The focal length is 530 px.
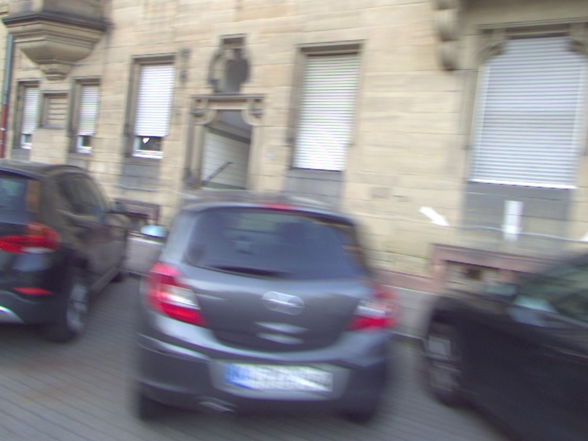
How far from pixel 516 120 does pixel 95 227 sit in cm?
620

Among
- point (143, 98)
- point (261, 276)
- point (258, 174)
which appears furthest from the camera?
point (143, 98)

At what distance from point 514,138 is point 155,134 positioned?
23.6 feet

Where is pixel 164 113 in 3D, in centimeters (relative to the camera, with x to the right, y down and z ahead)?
(-283, -225, 1130)

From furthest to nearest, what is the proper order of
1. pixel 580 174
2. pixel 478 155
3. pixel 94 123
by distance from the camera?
pixel 94 123 > pixel 478 155 > pixel 580 174

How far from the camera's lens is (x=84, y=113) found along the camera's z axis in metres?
12.5

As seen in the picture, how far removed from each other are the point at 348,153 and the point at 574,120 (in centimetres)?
333

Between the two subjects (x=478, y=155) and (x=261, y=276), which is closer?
(x=261, y=276)

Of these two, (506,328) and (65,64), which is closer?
(506,328)

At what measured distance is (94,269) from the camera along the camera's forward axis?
207 inches

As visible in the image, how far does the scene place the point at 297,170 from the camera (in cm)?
956

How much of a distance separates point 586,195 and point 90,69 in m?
10.5

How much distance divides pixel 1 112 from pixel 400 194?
1128cm

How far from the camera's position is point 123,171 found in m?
11.5

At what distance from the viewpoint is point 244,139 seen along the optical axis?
12168 mm

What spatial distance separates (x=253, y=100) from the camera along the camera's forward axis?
10.0 metres

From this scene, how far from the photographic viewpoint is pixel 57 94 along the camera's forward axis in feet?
42.1

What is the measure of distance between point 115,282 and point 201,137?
4.31 meters

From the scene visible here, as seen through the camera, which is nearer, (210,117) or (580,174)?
(580,174)

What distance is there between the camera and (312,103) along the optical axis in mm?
9648

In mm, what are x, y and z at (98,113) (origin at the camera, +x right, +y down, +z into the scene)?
(-4553, -2400, 11963)

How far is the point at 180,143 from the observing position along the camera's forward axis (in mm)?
10762

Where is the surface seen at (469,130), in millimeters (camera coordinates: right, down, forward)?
(2641, -1310, 8136)
